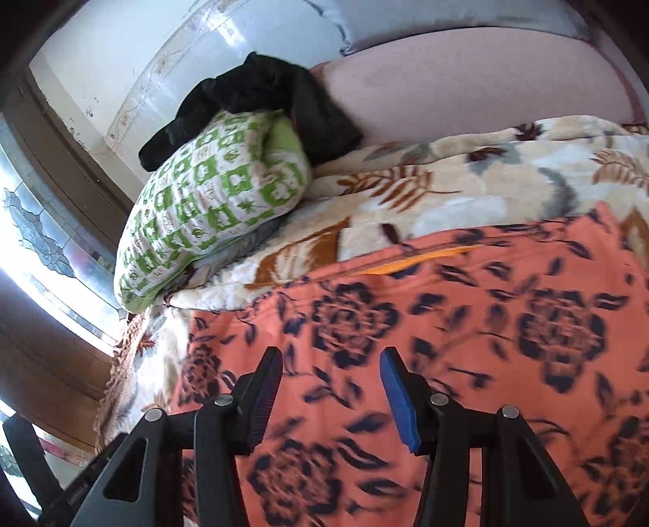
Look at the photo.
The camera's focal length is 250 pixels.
Work out how far the spot at (397, 321) is from the camera's viewpoint.
18.0 centimeters
Tell me the distance between the spot at (334, 420) and the spot at (478, 370).
10.3 centimeters
Can you tell how far the spot at (334, 420) is from the camera?
15.6 centimeters
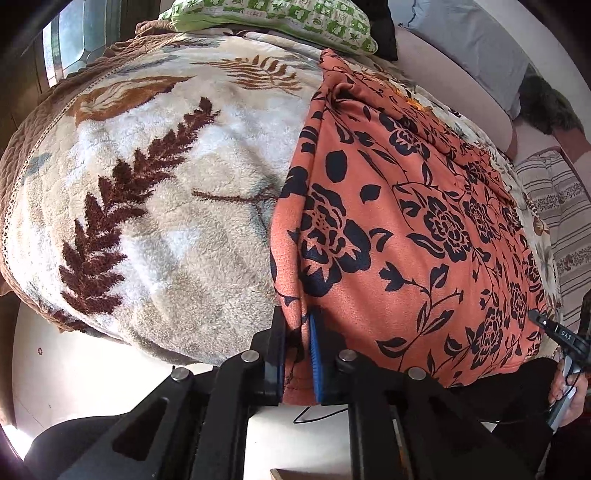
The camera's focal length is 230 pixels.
Work out how far the spot at (197, 309) is from the camera's viewpoint.
10.8 centimeters
Tell me the distance between the spot at (358, 127) and the spot at (426, 139).
12.0 centimeters
Can you tell how far the spot at (385, 281) is from the camera?
13.4 centimeters
